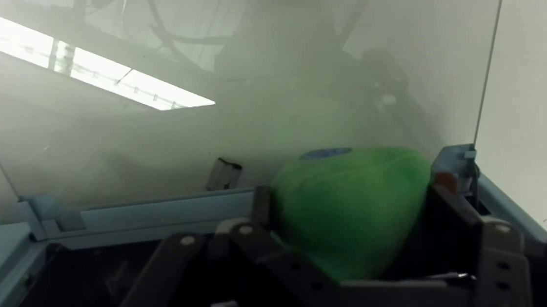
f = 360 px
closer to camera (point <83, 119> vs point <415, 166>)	point <415, 166>
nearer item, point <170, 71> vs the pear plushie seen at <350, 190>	pear plushie seen at <350, 190>
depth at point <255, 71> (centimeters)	20.9
